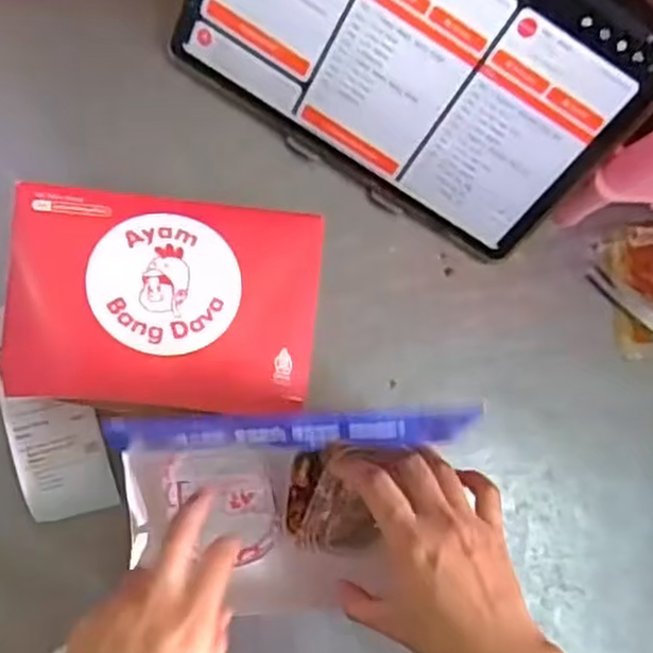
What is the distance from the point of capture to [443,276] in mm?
536

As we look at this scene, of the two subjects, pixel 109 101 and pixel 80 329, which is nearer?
pixel 80 329

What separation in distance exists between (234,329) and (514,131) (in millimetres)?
199

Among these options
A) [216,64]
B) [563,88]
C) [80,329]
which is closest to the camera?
[80,329]

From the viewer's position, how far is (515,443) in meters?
0.54

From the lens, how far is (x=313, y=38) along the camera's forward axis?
480mm

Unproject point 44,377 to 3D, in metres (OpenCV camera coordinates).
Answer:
(-0.154, 0.028, 0.409)

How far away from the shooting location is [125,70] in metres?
0.52

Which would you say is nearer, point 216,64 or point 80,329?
point 80,329

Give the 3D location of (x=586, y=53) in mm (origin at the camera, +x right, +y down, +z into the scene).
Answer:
(131, -136, 446)

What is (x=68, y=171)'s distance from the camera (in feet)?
1.63

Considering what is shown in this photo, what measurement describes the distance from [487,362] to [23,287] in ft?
0.98

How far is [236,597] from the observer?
1.570ft

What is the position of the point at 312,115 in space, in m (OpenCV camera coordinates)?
(-0.012, -0.127, 0.512)

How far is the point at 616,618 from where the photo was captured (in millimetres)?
525

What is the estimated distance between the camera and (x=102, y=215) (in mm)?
436

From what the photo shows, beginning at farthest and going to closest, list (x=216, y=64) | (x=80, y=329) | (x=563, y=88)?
(x=216, y=64), (x=563, y=88), (x=80, y=329)

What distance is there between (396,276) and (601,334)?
145 millimetres

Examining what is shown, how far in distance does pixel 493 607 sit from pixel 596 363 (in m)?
0.22

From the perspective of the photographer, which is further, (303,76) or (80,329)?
(303,76)

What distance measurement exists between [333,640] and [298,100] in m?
0.34

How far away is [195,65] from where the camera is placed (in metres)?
0.51

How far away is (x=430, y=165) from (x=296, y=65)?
100 millimetres
